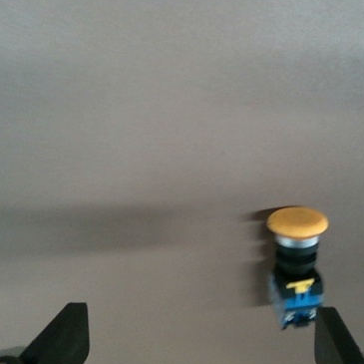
### Relative to the gripper, how far over to the left or right is the button @ [295, 268]? Round it.
Right by 0.06 m

### Quick one: depth of the button @ [295, 268]? Round it.
0.25 m

